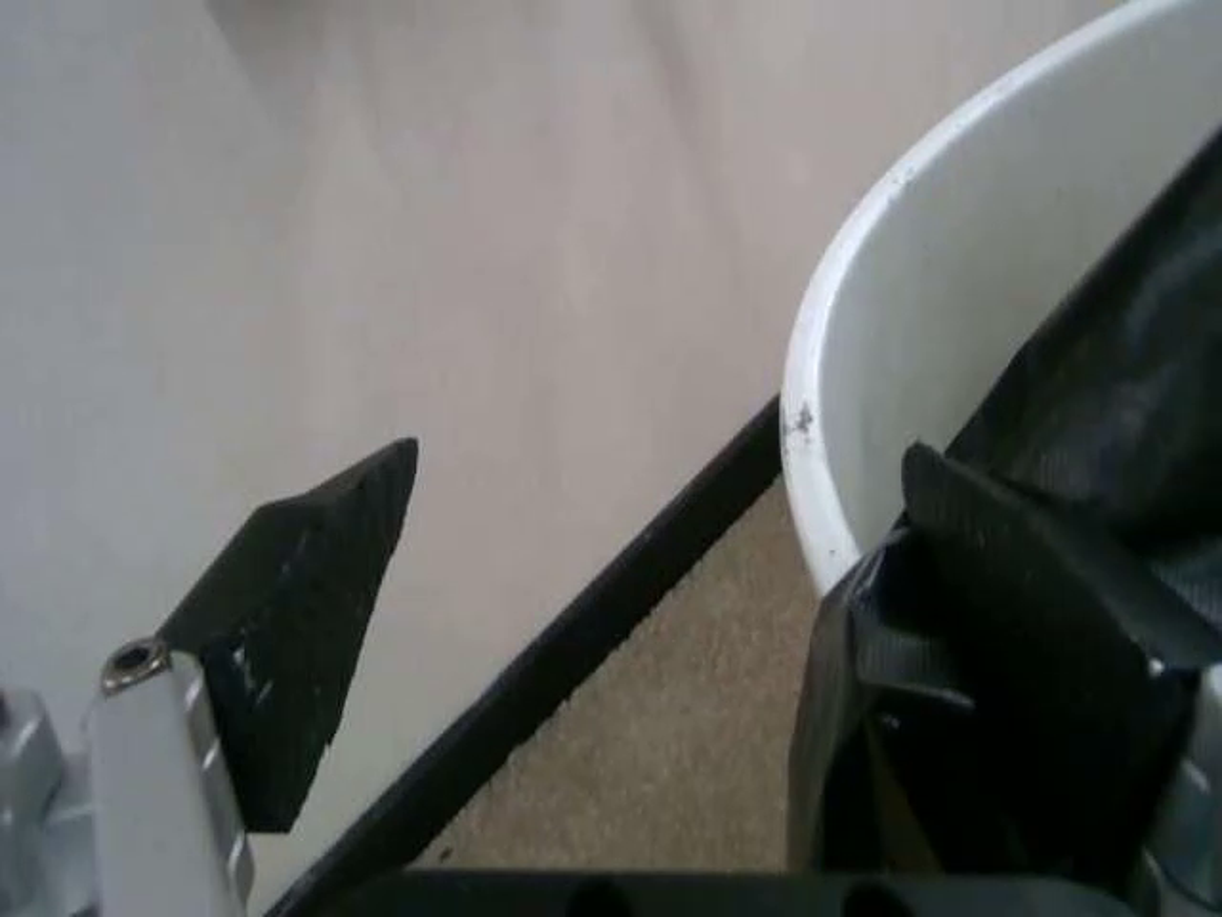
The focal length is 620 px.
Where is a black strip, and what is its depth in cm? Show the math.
Location: (434, 788)
Edges: (522, 655), (565, 698)
Span in the image = sqrt((565 - 522)^2 + (698 - 655)^2) = 61 px
Actual span: about 4.6 cm
Depth = focal length * actual span / span in the image = 620 * 4.6 / 61 = 46.8 cm
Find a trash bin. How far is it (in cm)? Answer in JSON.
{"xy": [974, 237], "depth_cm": 19.8}
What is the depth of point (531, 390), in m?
0.406
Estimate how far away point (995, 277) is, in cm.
20.4
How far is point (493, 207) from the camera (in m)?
0.362
